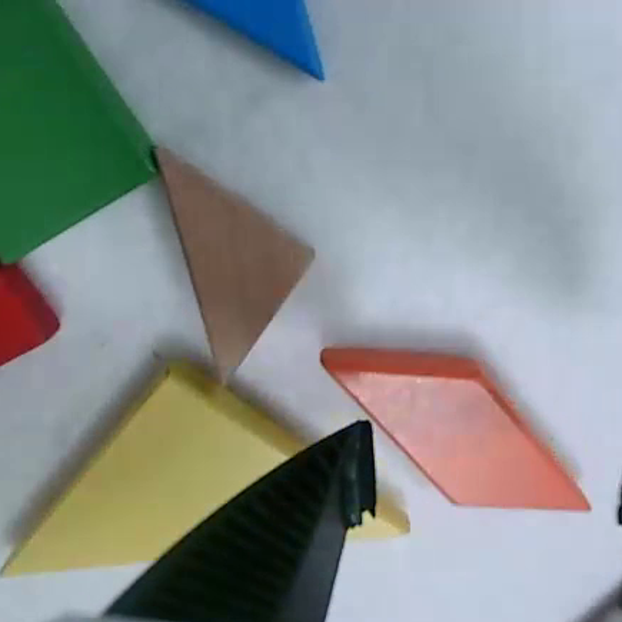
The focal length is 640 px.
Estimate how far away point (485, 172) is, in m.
0.134
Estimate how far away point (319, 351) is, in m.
0.146
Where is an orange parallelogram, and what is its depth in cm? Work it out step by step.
Location: (453, 426)
Opposite edges: (418, 465), (498, 390)
Apparent size = √((498 - 418)² + (465 - 390)²) = 110 px
Real size ≈ 2.9 cm
Depth = focal length · real size / apparent size = 640 · 2.9 / 110 = 16.9 cm
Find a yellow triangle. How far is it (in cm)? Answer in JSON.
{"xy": [172, 466], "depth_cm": 14.9}
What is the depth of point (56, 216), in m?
0.122
